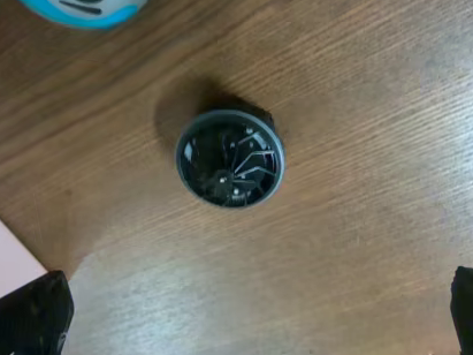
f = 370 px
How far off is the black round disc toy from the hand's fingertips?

86 mm

